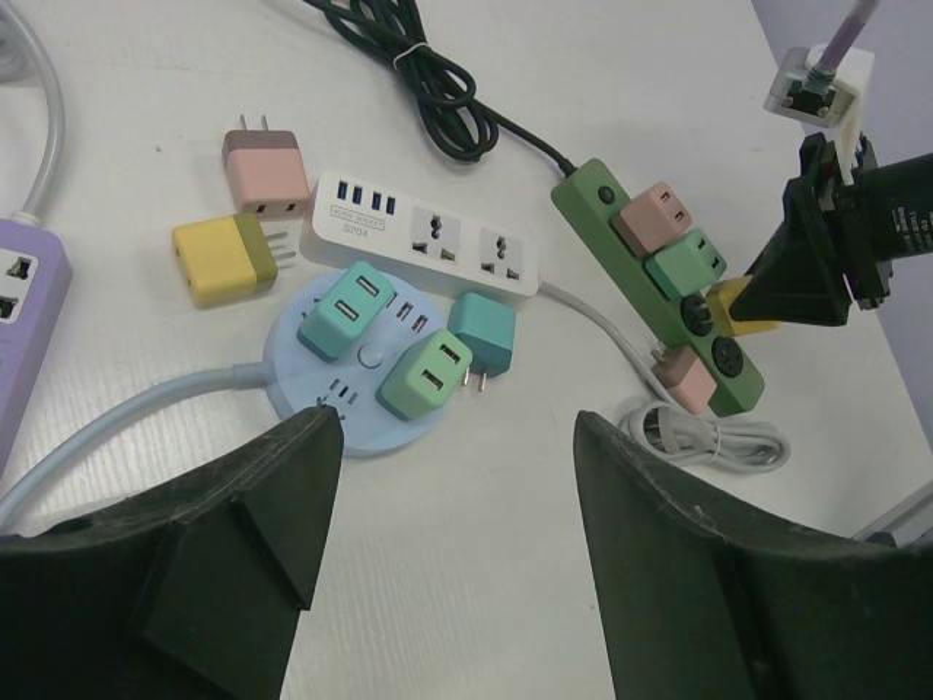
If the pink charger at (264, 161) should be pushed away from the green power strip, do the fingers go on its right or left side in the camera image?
right
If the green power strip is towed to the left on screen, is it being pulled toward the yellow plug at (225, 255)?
yes
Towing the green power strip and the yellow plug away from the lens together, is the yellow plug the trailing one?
yes
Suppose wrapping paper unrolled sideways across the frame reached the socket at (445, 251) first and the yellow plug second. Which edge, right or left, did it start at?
right
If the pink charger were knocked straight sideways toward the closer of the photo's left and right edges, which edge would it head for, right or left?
left
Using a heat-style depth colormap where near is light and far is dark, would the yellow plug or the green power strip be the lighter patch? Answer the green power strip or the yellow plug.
the yellow plug
